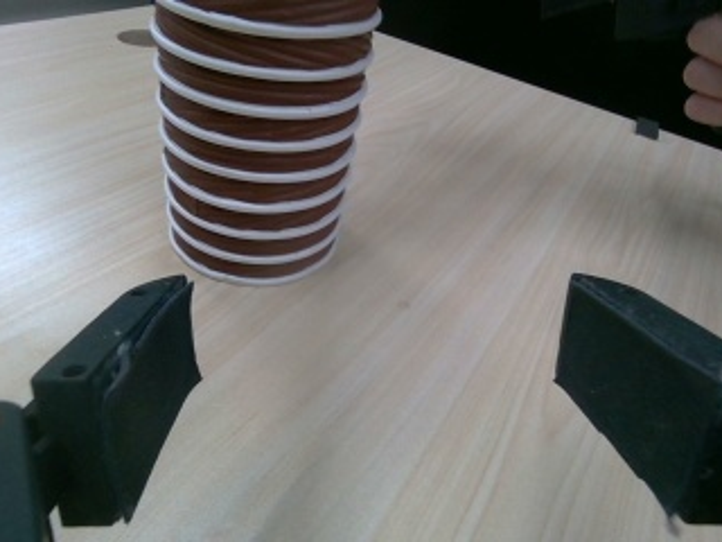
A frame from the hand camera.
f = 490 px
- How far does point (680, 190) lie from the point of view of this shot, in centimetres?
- approx. 39.4 cm
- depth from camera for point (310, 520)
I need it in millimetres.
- approx. 154 mm
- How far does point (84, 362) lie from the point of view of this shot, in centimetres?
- approx. 6.4 cm
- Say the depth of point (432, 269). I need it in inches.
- approx. 10.3 in
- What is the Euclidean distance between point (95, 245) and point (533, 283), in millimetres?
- approx. 225 mm
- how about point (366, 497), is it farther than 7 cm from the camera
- yes
